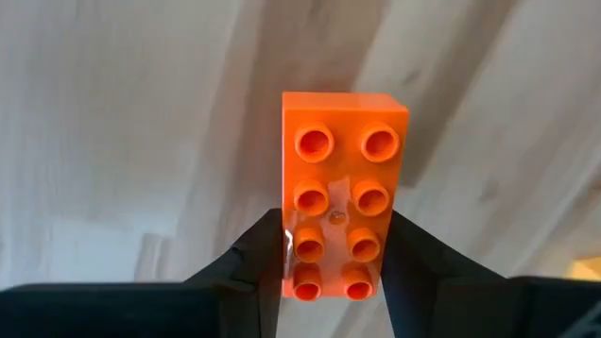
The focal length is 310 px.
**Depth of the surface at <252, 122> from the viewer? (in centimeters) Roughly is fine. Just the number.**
11

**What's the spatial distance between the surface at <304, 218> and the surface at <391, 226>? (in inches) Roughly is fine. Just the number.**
1

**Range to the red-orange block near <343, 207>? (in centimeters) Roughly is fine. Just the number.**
9

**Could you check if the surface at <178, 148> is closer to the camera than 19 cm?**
Yes.

